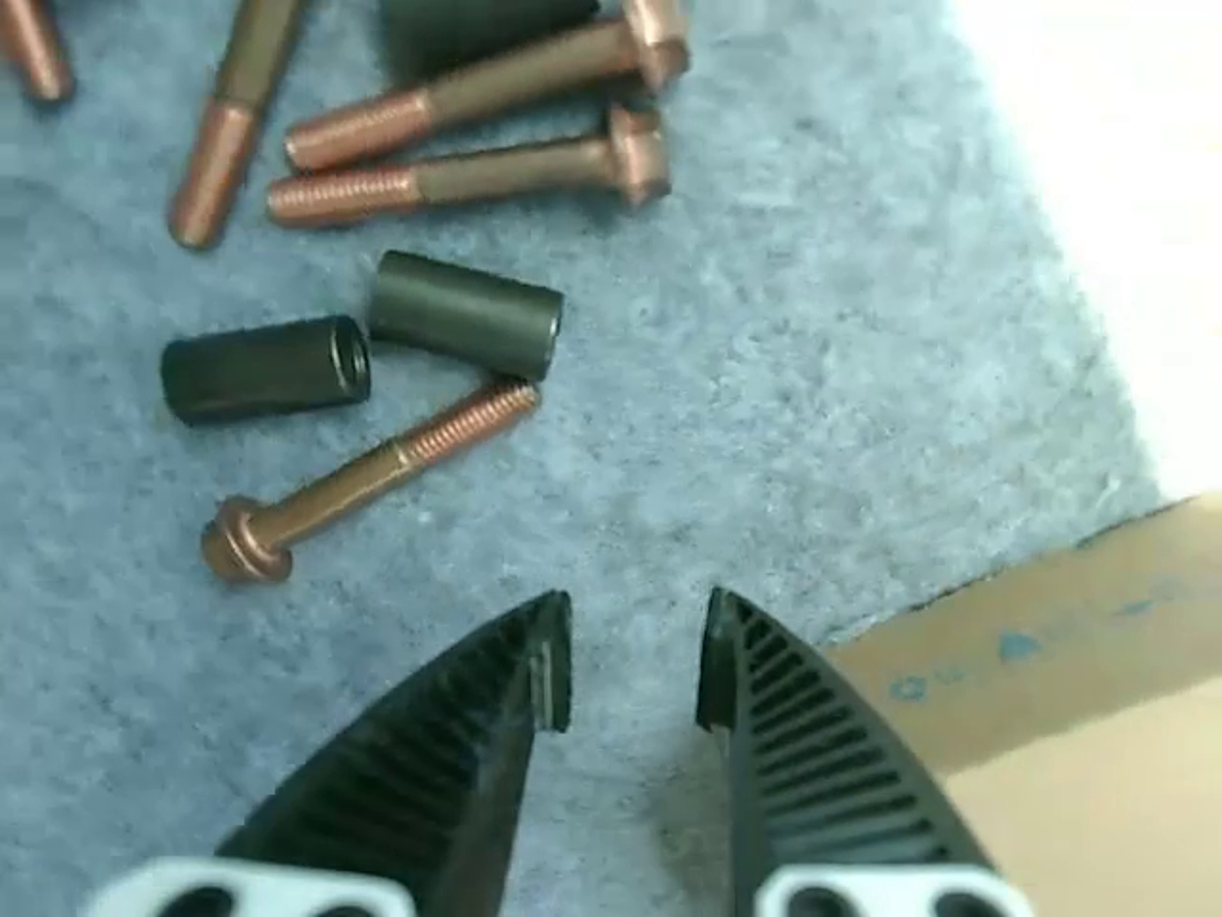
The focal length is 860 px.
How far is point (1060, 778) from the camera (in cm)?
15.2
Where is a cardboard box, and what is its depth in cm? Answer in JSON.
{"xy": [1070, 709], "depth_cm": 15.3}
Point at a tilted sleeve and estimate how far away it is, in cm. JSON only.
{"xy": [468, 312], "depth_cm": 15.9}
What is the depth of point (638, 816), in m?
0.215
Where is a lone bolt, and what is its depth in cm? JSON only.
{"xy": [365, 488], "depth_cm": 17.7}
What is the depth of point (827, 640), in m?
0.200
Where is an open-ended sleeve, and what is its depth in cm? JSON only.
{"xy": [270, 369], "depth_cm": 16.1}
